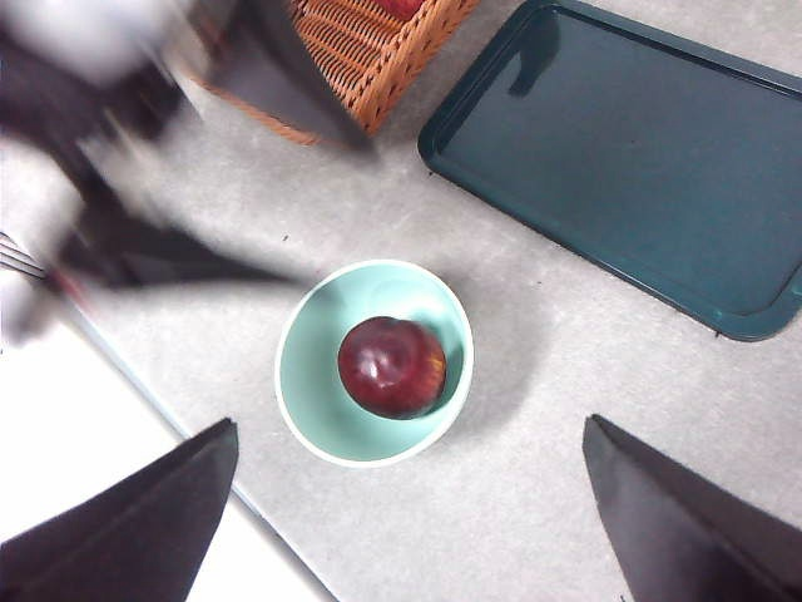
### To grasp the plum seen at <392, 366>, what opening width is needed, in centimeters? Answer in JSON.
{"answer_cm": 6.2}

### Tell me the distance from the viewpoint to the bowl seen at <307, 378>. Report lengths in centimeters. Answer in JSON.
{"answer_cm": 34.5}

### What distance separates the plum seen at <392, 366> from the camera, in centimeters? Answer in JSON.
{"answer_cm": 30.9}

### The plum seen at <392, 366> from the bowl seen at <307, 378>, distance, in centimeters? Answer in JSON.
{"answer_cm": 6.5}

